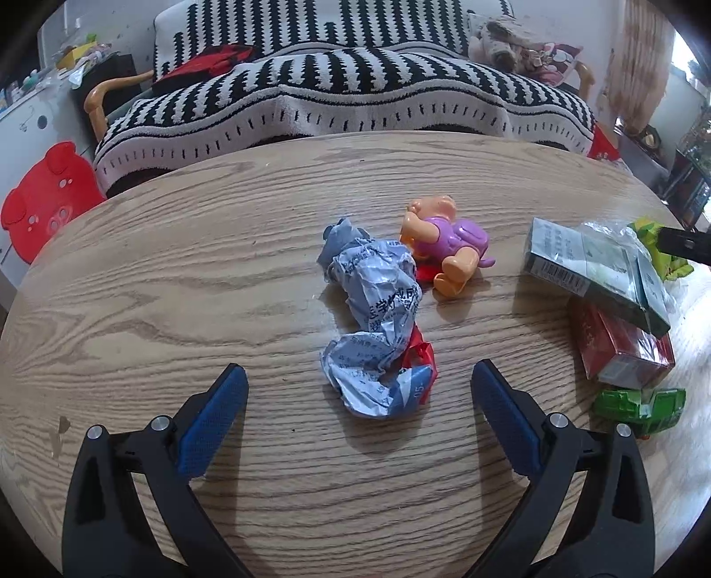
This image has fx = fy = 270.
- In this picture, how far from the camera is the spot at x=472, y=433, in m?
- The camera is 0.099 m from the spot at x=472, y=433.
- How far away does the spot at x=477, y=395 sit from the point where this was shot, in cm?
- Looks like 10.4 cm.
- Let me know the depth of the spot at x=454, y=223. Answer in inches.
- About 5.5 in from the camera.
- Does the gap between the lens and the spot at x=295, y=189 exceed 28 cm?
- no
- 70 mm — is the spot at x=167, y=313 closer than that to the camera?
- no
